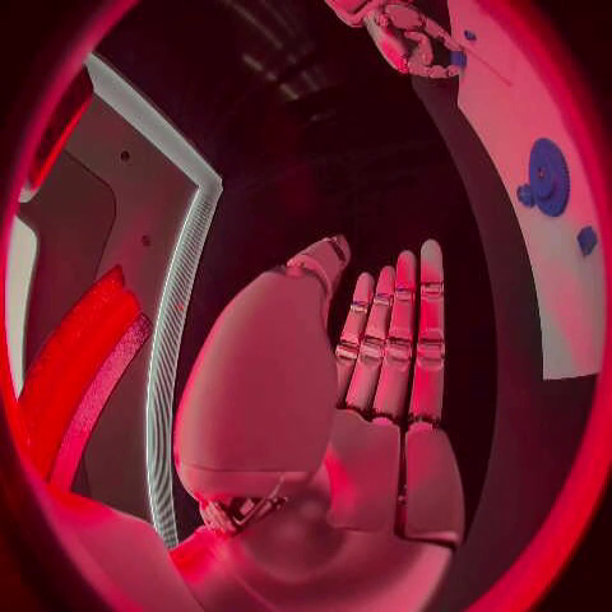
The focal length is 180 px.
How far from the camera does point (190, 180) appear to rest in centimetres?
129.0

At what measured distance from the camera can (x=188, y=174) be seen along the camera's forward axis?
1.25 metres

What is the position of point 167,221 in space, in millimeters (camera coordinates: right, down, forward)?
(-1230, -601, 1149)

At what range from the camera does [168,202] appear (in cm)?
113.9

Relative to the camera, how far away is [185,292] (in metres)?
1.30

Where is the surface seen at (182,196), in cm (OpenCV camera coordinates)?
(-117.5, -82.6, 124.9)

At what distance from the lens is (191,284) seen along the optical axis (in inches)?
53.00

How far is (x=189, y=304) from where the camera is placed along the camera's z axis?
1.34 metres

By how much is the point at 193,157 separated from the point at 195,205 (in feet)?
1.48

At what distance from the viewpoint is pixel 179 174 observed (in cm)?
118.5

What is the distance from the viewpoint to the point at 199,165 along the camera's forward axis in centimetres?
133.6

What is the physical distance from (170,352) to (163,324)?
0.650 feet

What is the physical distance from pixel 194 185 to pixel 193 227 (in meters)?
0.37

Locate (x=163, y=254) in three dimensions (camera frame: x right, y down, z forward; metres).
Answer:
(-1.227, -0.358, 1.144)

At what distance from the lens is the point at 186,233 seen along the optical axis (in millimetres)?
1294
